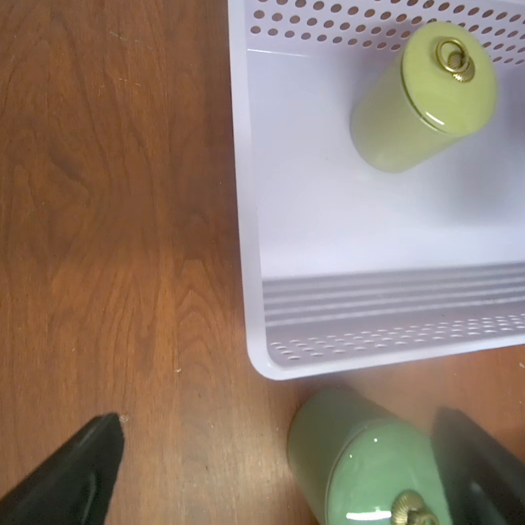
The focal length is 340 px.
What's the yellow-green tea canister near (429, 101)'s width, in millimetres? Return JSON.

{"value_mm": 73}

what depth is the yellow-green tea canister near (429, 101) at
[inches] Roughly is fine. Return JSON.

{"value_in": 9}

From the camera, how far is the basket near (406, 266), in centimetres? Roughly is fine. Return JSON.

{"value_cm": 31}

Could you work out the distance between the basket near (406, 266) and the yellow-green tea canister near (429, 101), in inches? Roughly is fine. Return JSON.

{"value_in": 5}

